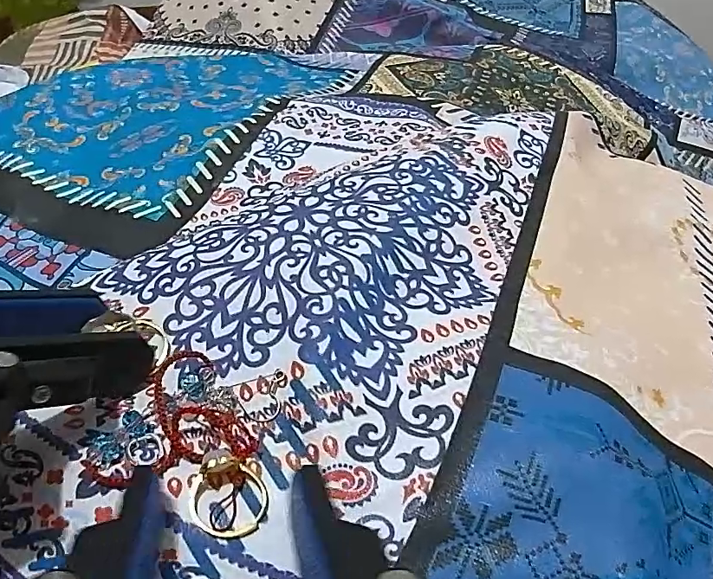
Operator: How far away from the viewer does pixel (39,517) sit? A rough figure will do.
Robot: 10 centimetres.
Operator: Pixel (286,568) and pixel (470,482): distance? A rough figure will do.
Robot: 5 centimetres.
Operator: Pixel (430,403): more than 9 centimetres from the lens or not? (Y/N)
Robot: Y.
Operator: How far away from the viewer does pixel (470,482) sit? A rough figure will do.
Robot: 12 centimetres.
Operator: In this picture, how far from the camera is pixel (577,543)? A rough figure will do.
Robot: 11 centimetres.
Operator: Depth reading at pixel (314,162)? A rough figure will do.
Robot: 28 centimetres.
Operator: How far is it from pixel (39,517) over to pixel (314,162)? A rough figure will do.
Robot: 23 centimetres.
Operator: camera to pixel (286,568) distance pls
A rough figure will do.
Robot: 10 centimetres.
